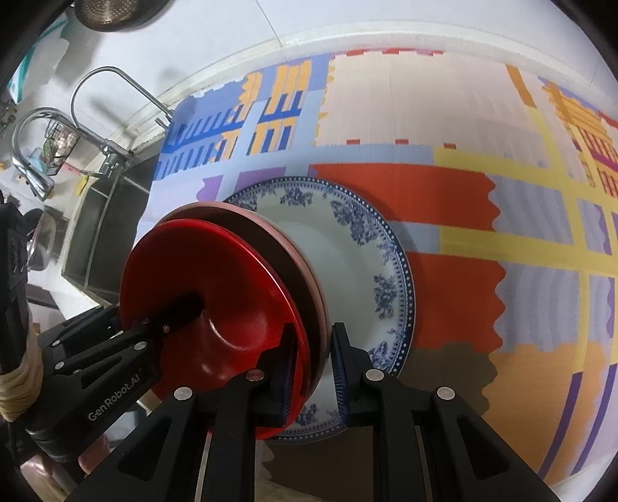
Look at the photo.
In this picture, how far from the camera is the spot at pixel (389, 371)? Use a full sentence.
The spot at pixel (389, 371) lies at roughly 5.3in from the camera.
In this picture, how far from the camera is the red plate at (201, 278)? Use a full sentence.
The red plate at (201, 278) lies at roughly 5.7in from the camera.
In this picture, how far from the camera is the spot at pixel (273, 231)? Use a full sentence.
The spot at pixel (273, 231) lies at roughly 3.8in from the camera.
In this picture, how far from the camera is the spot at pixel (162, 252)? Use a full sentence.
The spot at pixel (162, 252) lies at roughly 4.7in from the camera.
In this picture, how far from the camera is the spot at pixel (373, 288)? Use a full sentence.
The spot at pixel (373, 288) lies at roughly 6.2in from the camera.
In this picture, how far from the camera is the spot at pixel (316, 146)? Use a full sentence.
The spot at pixel (316, 146) lies at roughly 9.0in from the camera.
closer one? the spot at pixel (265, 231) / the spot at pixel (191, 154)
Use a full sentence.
In the comparison between the spot at pixel (265, 231) and the spot at pixel (191, 154), the closer to the camera is the spot at pixel (265, 231).
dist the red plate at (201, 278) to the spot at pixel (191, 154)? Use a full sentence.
The distance separating the red plate at (201, 278) and the spot at pixel (191, 154) is roughly 10.5in.
